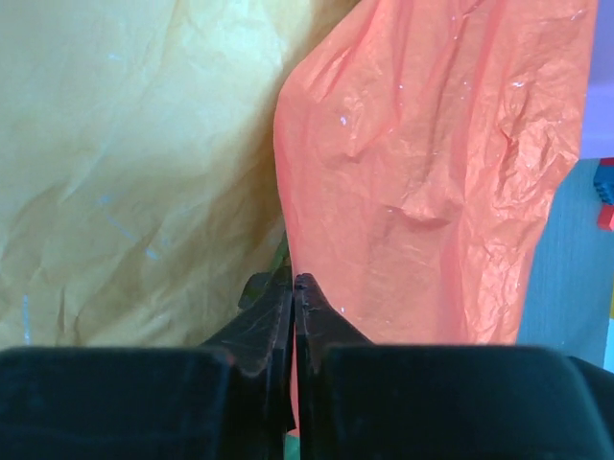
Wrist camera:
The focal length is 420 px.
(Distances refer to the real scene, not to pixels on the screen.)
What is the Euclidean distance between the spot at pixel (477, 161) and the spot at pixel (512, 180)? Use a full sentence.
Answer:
The direct distance between the spot at pixel (477, 161) and the spot at pixel (512, 180) works out to 3.0 cm.
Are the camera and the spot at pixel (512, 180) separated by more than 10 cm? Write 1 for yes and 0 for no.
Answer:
1
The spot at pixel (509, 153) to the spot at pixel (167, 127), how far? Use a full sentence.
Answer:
The spot at pixel (509, 153) and the spot at pixel (167, 127) sit about 19.1 cm from each other.
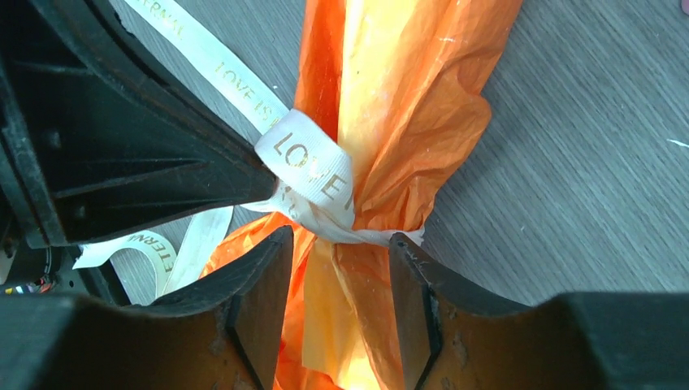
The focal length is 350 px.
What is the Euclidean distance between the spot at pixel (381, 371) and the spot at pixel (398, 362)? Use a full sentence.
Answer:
The direct distance between the spot at pixel (381, 371) and the spot at pixel (398, 362) works out to 0.9 cm.
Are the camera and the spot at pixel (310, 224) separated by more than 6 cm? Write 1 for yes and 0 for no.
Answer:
1
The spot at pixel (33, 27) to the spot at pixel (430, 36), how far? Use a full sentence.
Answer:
The spot at pixel (33, 27) and the spot at pixel (430, 36) sit about 11.2 cm from each other.
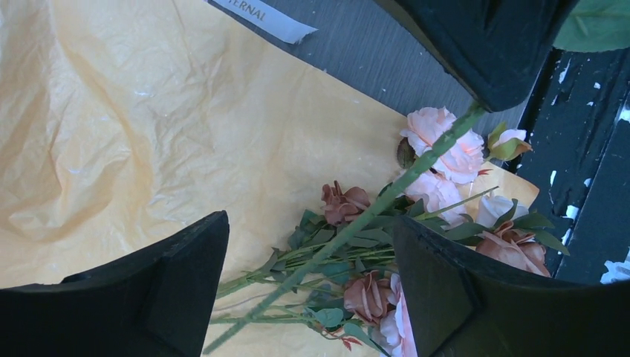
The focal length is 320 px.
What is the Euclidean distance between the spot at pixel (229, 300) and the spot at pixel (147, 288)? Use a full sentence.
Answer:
The direct distance between the spot at pixel (229, 300) and the spot at pixel (147, 288) works out to 28.9 cm.
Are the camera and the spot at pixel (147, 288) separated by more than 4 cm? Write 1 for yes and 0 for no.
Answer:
1
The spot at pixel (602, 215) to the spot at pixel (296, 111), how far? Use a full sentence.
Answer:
The spot at pixel (602, 215) and the spot at pixel (296, 111) sit about 29.2 cm from each other.
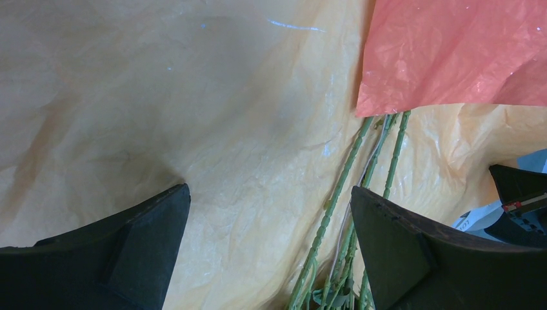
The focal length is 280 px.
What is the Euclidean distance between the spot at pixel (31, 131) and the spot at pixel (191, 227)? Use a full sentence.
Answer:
The direct distance between the spot at pixel (31, 131) and the spot at pixel (191, 227) works out to 8.6 cm.
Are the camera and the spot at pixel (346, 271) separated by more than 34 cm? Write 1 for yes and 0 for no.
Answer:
0
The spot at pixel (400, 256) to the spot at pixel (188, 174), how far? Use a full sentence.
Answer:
The spot at pixel (400, 256) and the spot at pixel (188, 174) sit about 10.3 cm from each other.
